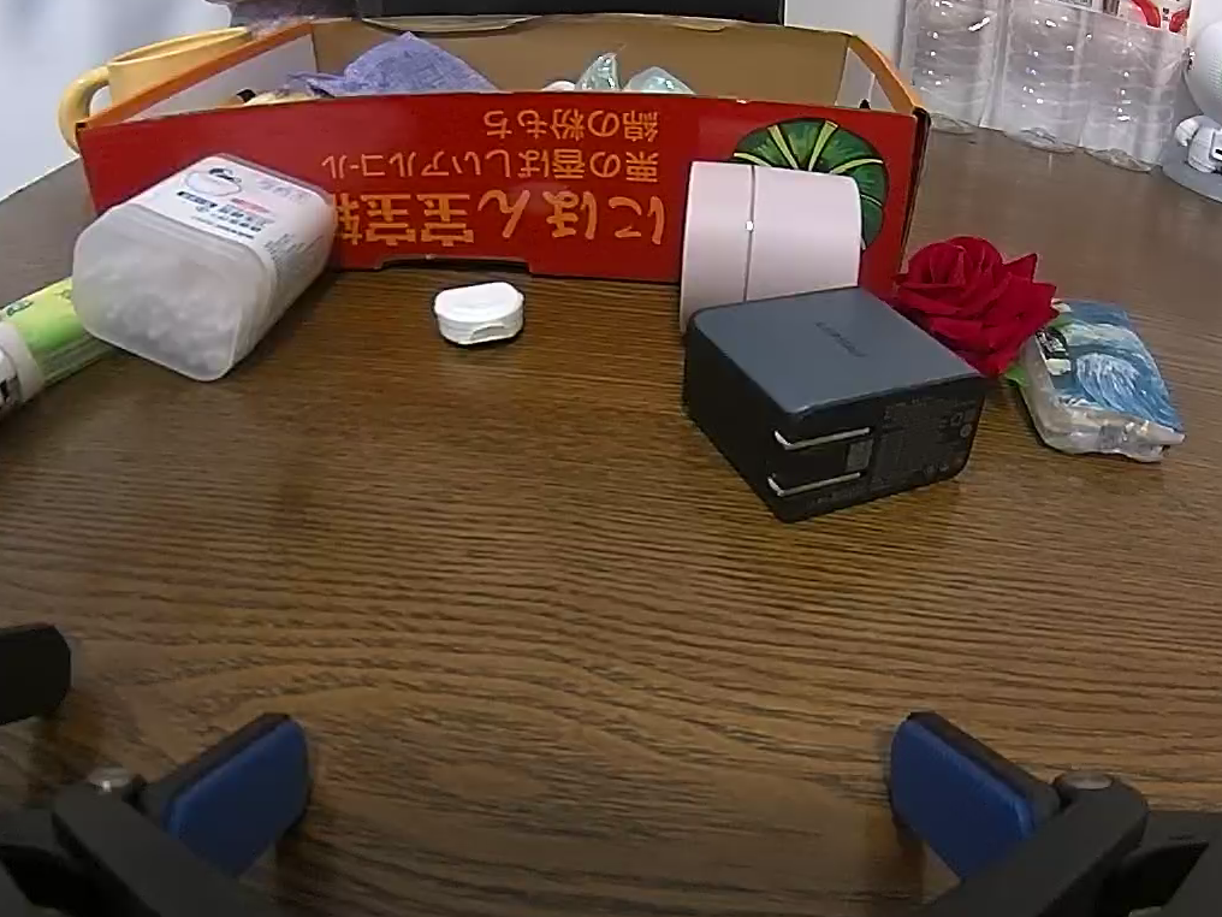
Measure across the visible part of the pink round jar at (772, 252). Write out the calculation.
Physical size ~ 4.9 cm
Endpoints: (682, 245), (858, 259)
Size in pixels = sqrt((858 - 682)**2 + (259 - 245)**2) = 177 px
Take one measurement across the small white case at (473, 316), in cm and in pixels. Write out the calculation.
Physical size ~ 2.7 cm
Endpoints: (435, 323), (524, 307)
Size in pixels = sqrt((524 - 435)**2 + (323 - 307)**2) = 90 px
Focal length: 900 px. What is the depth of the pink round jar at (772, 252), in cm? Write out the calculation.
Depth = focal length * physical size / size in pixels = 900 * 4.9 / 177 = 24.9 cm
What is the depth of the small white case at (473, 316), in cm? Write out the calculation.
Depth = focal length * physical size / size in pixels = 900 * 2.7 / 90 = 27.0 cm
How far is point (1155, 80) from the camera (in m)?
0.477
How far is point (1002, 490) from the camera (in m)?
0.216
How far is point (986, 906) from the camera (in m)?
0.065
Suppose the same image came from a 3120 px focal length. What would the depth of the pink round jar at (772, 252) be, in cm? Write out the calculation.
Depth = focal length * physical size / size in pixels = 3120 * 4.9 / 177 = 86.4 cm
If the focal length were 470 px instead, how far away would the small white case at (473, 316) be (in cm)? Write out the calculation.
Depth = focal length * physical size / size in pixels = 470 * 2.7 / 90 = 14.1 cm
